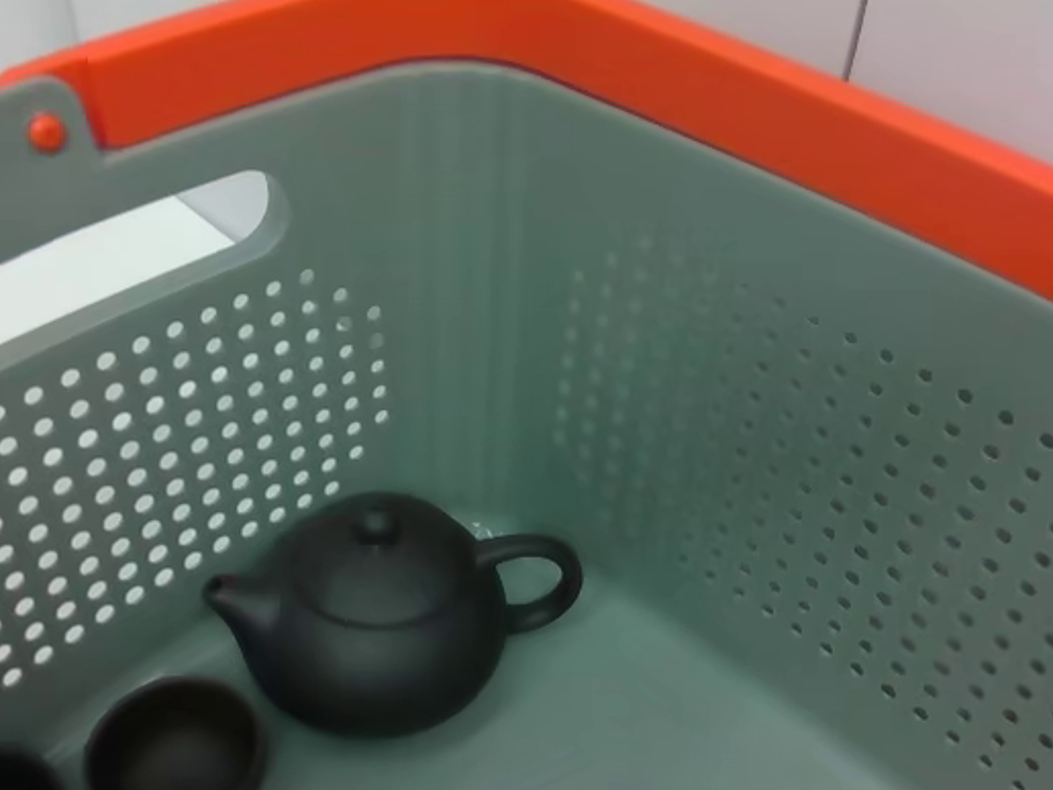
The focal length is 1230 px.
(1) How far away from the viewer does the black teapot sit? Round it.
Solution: Somewhere near 0.36m.
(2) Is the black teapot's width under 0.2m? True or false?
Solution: true
